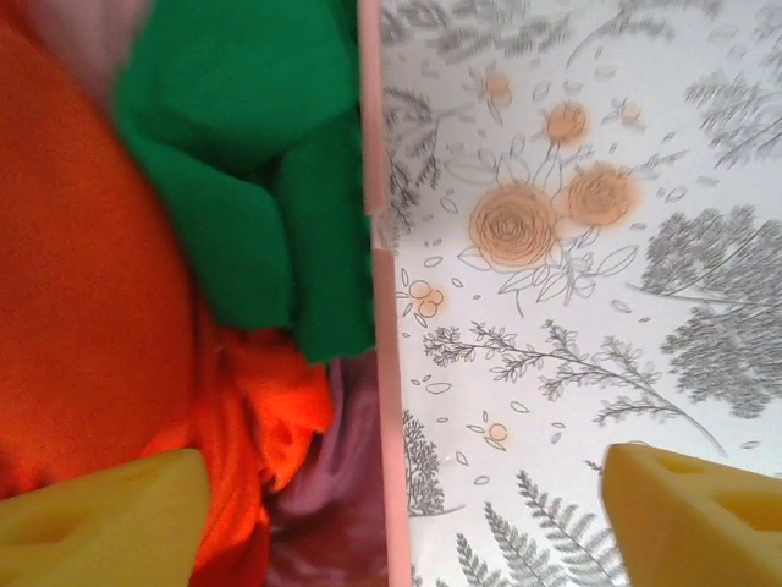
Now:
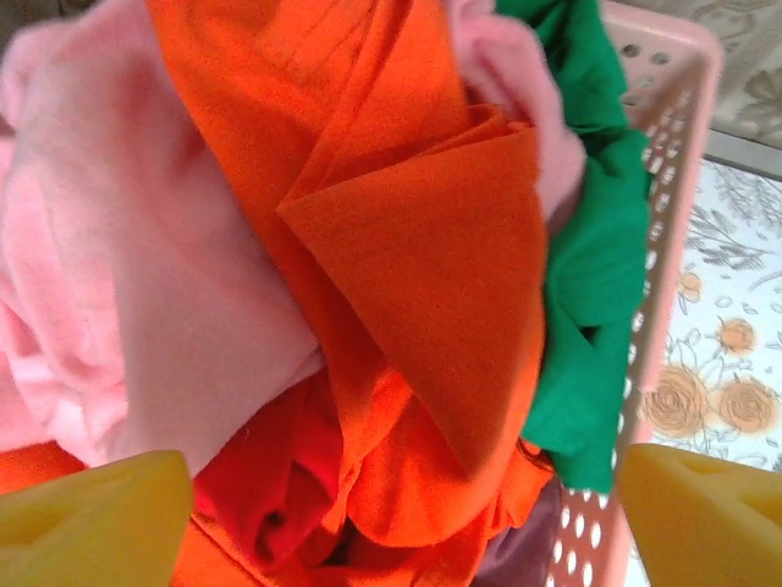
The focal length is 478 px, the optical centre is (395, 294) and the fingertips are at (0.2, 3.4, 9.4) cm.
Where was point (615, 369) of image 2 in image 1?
[325, 203]
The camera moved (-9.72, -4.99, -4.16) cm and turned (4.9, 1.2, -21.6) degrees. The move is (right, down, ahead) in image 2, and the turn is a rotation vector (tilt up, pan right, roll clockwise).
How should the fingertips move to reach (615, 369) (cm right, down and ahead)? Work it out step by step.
Match in image 1: (325, 203)
Lens distortion: small
Without the rotation = (325, 203) rotated by (-4.9, -1.2, 21.6) degrees = (347, 223)
Disparity in x = 347 - 615 = -268 px
Pixels from centre = 347 - 395 = -48 px
Depth = (focal length * move right - pixels from centre * move ahead) / disparity = (478 * (-9.72) - (-48) * (-4.16)) / (-268) = (-4646.16 - 199.68) / (-268) = -4845.84 / (-268) = 18.1 cm
Right of the camera = (x - centre x) * depth / focal length = (615 - 395) * 18.1 / 478 = 8.3 cm
Down from the camera = (y - centre y) * depth / focal length = (369 - 294) * 18.1 / 478 = 2.8 cm
From the fingertips = (right, down, depth) - fingertips = (8.3, 2.8, 18.1) - (0.2, 3.4, 9.4) = (8.1, -0.6, 8.7) cm
If I closed now, would that point be between the fingertips? no
